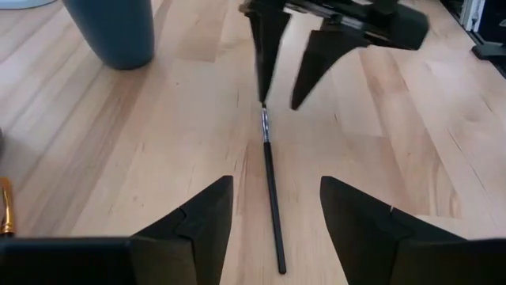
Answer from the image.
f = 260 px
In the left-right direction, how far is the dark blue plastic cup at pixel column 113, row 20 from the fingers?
left 13.5 centimeters
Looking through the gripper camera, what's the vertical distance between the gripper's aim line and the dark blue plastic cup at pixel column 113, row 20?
up 8.1 centimeters
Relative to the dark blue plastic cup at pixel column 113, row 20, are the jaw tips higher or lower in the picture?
lower
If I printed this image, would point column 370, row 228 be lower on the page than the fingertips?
yes
